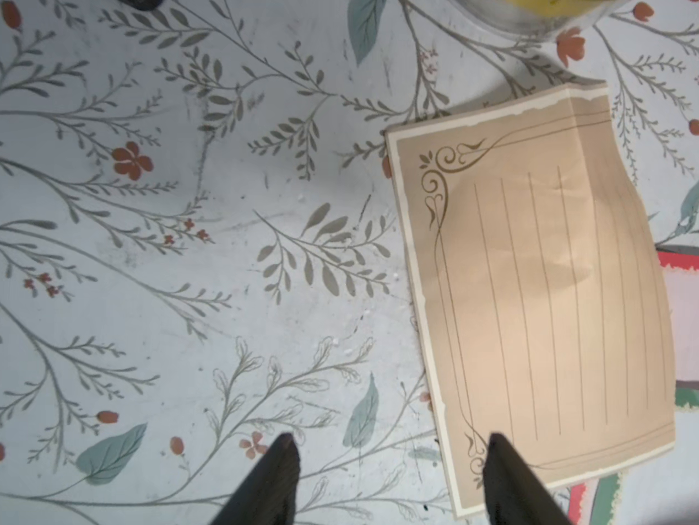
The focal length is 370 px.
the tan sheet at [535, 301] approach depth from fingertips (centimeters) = 8
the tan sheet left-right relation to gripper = right
